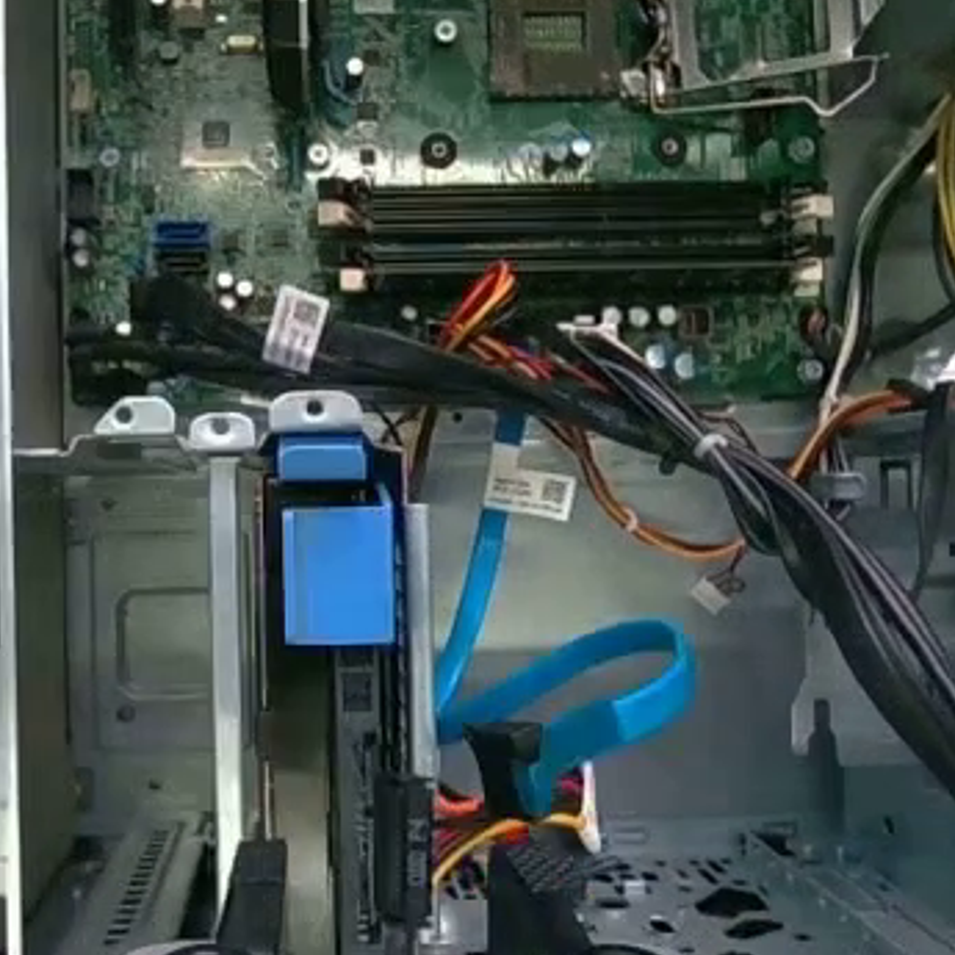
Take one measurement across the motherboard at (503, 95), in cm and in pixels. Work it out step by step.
Actual size: about 23.4 cm
Endpoints: (67, 95), (809, 95)
Apparent size = 809 - 67 = 742 px
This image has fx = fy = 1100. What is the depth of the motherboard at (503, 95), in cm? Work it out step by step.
Distance = focal length * actual size / apparent size = 1100 * 23.4 / 742 = 34.7 cm
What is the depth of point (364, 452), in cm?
20.7
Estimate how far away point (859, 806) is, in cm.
34.8
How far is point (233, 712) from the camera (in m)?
0.212
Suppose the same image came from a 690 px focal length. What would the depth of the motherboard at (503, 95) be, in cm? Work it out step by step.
Distance = focal length * actual size / apparent size = 690 * 23.4 / 742 = 21.8 cm
